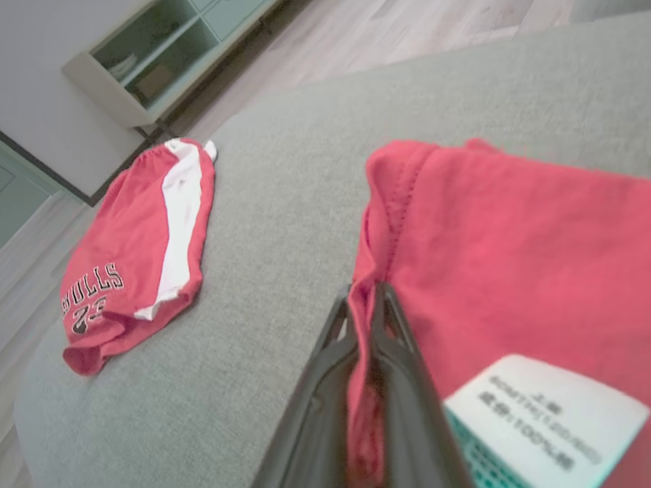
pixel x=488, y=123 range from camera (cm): 20.4
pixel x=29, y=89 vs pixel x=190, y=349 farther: pixel x=29, y=89
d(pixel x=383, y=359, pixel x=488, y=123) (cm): 18.1
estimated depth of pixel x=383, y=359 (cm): 7.4
